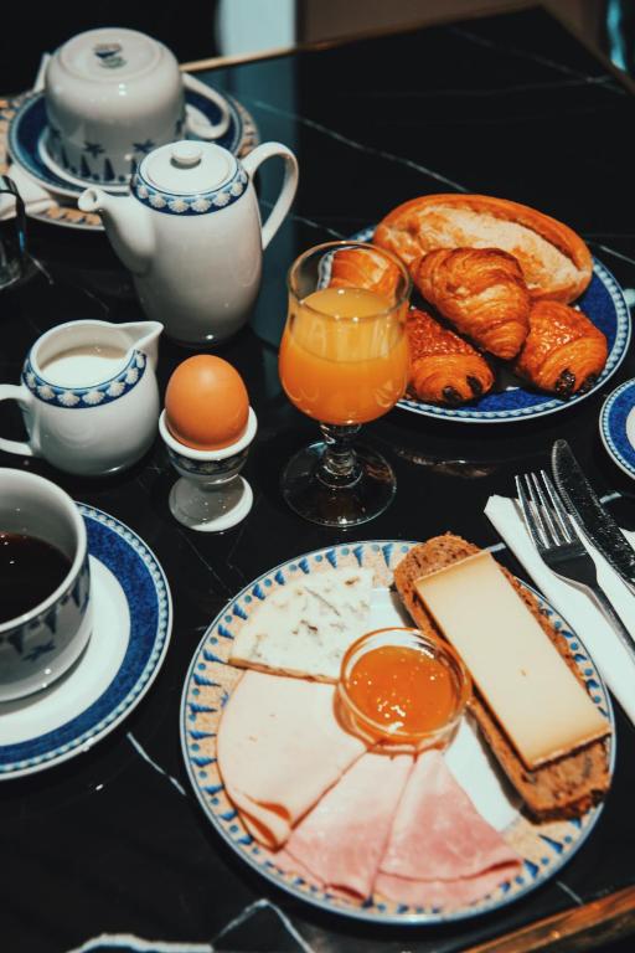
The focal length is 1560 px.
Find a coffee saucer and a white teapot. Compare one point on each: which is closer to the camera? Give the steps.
Coffee saucer: pixel (72, 184), depth ≈ 101.4 cm
White teapot: pixel (195, 233), depth ≈ 86.8 cm
Depths: 86.8 < 101.4
Closer: white teapot
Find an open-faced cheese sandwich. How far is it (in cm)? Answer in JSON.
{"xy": [511, 675], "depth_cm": 74.2}
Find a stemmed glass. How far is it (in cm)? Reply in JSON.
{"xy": [341, 384], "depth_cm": 80.5}
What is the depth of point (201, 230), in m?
0.87
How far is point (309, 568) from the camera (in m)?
0.80
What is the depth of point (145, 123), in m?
0.99
